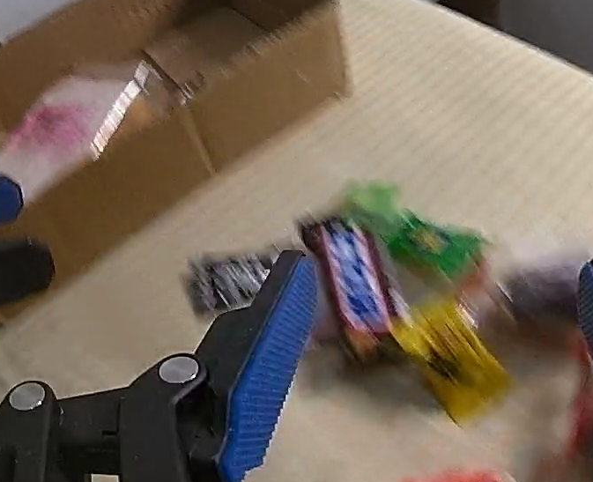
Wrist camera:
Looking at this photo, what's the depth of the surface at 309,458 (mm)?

199 mm

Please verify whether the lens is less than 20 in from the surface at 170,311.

Yes

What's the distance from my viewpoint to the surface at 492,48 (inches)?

12.1 in

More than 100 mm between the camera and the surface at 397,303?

Yes

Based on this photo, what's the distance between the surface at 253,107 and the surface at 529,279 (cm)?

16.1 cm

